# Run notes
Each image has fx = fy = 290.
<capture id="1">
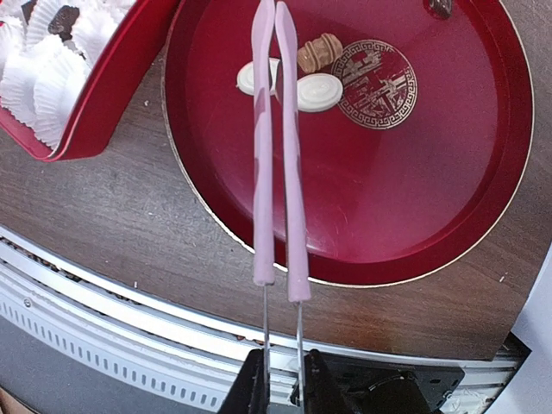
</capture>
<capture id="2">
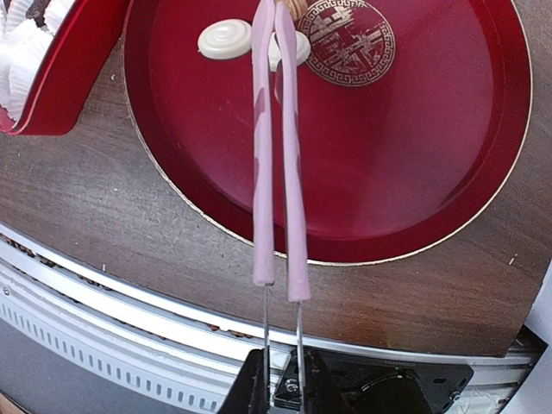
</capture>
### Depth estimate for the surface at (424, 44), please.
17.5 cm.

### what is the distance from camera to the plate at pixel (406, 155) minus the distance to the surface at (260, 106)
9.6 cm.

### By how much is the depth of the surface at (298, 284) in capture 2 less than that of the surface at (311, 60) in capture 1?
10.4 cm.

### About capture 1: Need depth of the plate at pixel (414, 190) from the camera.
21.7 cm.

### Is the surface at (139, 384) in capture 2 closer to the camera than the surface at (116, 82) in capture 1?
Nope.

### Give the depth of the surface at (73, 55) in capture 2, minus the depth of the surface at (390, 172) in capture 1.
-6.9 cm.

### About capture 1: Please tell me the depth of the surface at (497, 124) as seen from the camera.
20.6 cm.

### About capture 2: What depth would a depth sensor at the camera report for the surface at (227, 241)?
20.6 cm.

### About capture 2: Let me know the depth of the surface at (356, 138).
19.0 cm.

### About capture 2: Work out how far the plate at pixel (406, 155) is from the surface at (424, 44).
8.7 cm.

